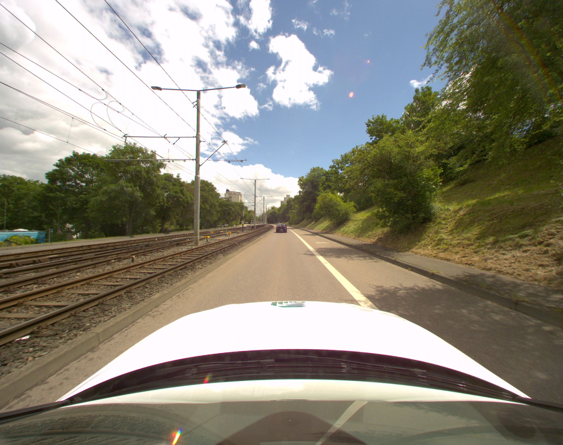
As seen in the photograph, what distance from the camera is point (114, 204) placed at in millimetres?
21131

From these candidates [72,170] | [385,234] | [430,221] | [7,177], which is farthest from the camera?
[7,177]

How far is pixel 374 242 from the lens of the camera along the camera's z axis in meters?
13.2

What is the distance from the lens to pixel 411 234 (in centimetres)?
1116

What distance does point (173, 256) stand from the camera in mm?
9335

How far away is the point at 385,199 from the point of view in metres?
12.7

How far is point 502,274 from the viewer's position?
5.31 m

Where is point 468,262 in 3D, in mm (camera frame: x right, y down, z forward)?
(5581, 1254, 6436)

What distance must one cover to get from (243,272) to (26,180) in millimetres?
91836

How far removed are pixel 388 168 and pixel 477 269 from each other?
26.7 feet

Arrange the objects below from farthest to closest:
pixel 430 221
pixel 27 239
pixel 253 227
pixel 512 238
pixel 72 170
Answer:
pixel 253 227 → pixel 72 170 → pixel 27 239 → pixel 430 221 → pixel 512 238

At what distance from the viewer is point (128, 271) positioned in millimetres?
6650

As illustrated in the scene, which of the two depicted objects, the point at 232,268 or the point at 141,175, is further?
the point at 141,175

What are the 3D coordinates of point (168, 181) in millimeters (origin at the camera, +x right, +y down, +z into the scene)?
(-16842, -5602, 30443)

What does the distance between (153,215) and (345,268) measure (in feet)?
92.0

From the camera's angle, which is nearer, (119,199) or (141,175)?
(119,199)

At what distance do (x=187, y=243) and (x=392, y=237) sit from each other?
44.9 feet

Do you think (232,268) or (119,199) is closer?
(232,268)

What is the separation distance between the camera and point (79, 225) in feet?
138

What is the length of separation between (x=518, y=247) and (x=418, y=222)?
555 centimetres

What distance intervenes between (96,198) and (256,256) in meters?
21.7

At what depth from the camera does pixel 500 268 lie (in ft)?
18.1

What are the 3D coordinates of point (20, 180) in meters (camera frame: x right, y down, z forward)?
(-74.00, -11.18, 58.80)
